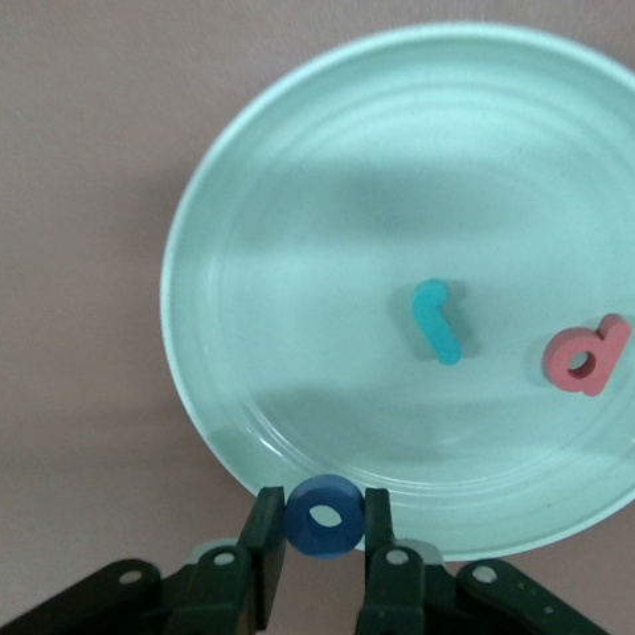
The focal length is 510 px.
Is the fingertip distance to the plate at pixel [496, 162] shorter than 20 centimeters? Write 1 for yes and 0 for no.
1
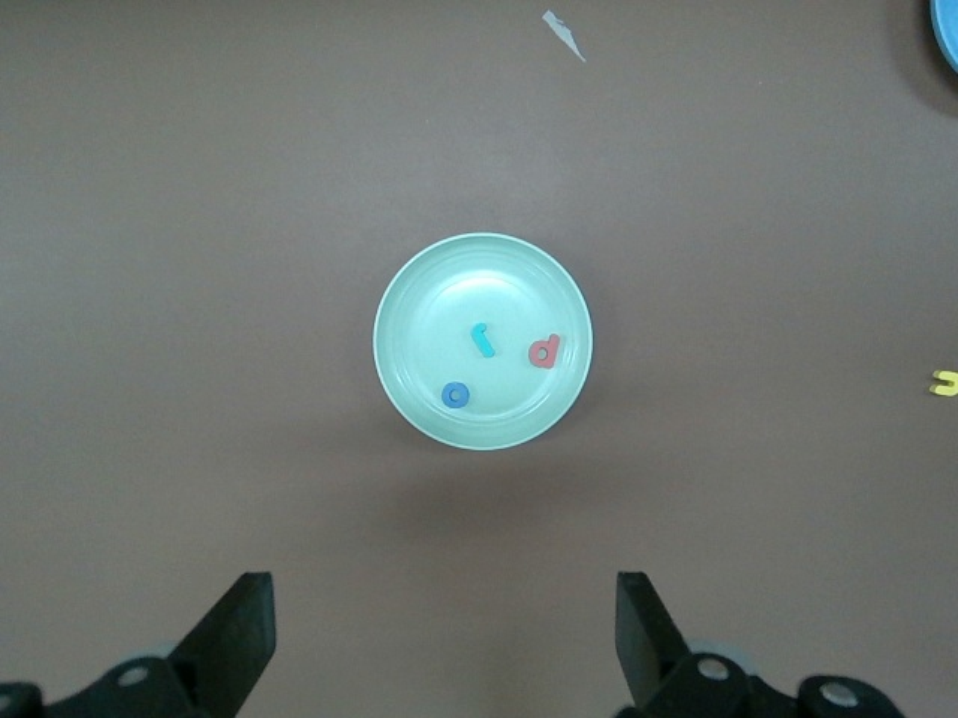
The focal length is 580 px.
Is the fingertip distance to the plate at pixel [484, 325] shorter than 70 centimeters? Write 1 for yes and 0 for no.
1
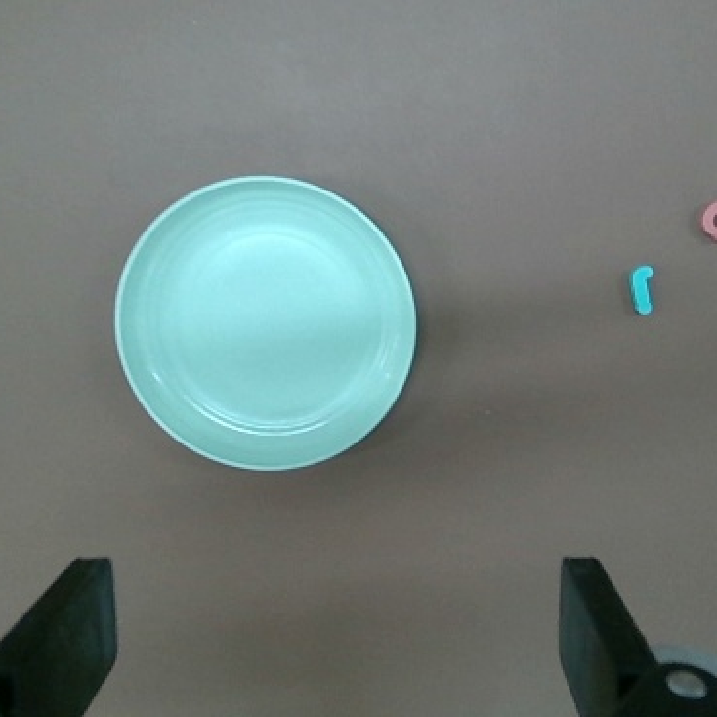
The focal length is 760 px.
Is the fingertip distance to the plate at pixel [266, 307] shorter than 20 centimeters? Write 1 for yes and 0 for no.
0
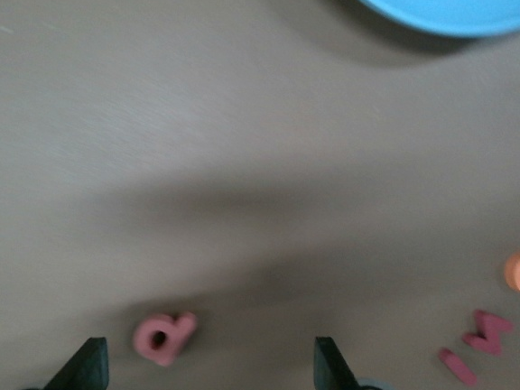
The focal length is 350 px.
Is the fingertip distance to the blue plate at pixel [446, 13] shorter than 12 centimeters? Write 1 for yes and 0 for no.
0
